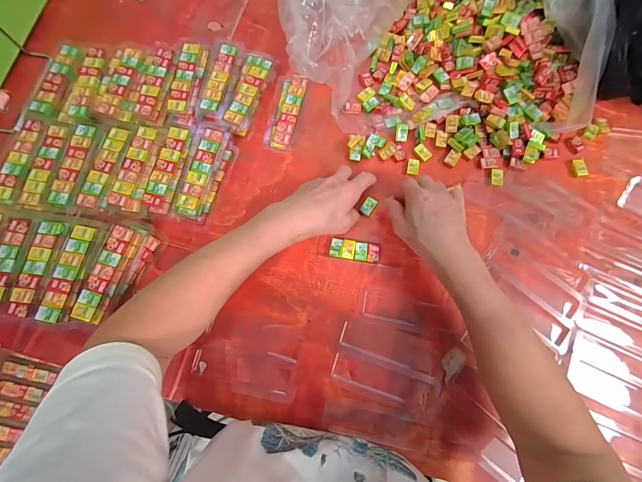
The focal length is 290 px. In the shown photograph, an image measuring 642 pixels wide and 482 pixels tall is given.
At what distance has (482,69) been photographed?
1.478ft

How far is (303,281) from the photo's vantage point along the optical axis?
0.392m

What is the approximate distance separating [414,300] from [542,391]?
0.159 m

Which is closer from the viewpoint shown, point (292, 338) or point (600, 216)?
point (292, 338)

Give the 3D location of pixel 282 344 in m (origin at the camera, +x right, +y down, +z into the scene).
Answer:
(-0.050, 0.133, 0.370)

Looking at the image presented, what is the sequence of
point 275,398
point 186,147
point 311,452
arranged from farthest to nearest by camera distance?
point 186,147 → point 275,398 → point 311,452

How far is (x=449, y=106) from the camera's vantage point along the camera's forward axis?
0.450 metres

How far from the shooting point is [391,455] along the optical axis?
302 mm

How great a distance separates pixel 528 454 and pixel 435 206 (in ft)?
0.812

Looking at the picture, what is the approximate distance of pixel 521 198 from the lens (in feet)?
1.388

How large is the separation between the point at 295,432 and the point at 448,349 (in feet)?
0.693

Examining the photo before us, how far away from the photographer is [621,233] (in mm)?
408

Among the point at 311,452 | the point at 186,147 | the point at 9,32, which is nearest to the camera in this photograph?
the point at 311,452

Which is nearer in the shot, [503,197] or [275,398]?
[275,398]

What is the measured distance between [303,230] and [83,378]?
21.7cm

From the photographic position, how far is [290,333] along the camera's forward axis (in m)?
0.374

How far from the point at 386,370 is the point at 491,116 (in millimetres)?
397

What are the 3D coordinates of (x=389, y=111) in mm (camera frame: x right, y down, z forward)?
(107, -203, 451)

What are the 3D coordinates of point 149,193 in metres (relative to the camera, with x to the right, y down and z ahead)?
(-0.228, -0.063, 0.382)

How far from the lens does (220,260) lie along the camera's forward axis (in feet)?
0.922

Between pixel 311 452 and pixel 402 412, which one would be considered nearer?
pixel 311 452

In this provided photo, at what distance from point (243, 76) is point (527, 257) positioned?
1.618 feet

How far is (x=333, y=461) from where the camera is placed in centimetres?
28.2
